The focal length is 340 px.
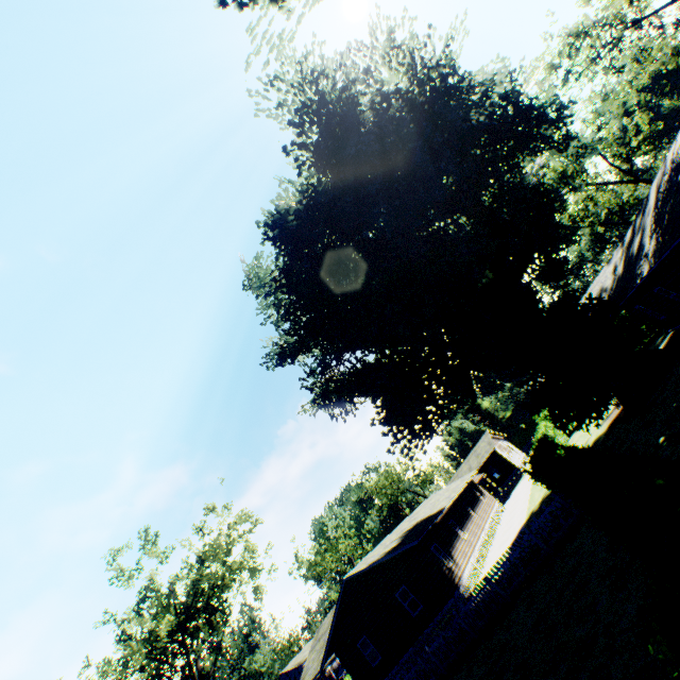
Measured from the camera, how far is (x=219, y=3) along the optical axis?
845 centimetres

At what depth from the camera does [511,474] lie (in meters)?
44.8

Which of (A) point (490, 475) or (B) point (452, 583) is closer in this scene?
(B) point (452, 583)

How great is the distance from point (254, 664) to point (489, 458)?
6938cm

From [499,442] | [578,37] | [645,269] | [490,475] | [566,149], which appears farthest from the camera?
[499,442]

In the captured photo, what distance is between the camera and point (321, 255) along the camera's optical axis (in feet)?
73.4

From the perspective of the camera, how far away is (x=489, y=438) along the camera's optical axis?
48.7 meters

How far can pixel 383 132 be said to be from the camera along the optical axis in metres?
17.2

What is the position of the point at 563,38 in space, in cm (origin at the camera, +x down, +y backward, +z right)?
(-2522, -2847, 1873)

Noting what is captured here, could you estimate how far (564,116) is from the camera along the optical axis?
21.5 meters

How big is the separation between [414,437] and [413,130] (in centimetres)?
1975

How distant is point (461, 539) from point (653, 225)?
24511mm

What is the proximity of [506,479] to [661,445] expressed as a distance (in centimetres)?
3767

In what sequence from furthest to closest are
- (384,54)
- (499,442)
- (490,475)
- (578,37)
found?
1. (499,442)
2. (490,475)
3. (578,37)
4. (384,54)

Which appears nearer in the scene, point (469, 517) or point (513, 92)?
point (513, 92)

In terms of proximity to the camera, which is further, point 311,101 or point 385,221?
point 385,221

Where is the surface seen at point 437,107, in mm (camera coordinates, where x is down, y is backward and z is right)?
(-10007, -14656, 4191)

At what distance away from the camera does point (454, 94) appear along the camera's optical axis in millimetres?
14258

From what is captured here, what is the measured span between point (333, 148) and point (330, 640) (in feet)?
105

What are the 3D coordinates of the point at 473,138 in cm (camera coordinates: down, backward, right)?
(-1231, -2078, 815)

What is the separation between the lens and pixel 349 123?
15.9 meters

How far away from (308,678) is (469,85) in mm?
37974

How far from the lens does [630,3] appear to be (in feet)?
85.2
